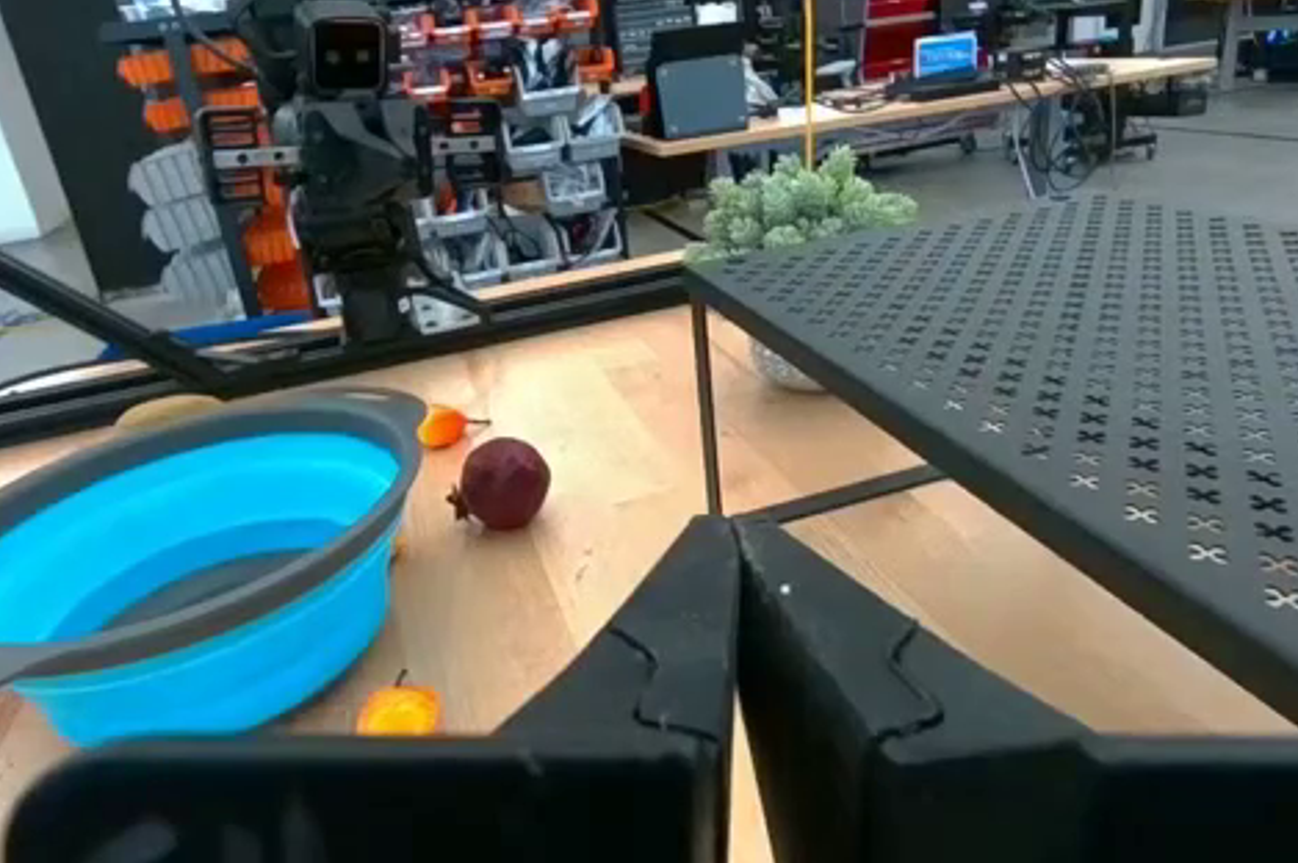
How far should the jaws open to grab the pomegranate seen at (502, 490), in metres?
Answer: about 0.039 metres
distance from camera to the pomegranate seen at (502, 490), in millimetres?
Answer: about 398 millimetres
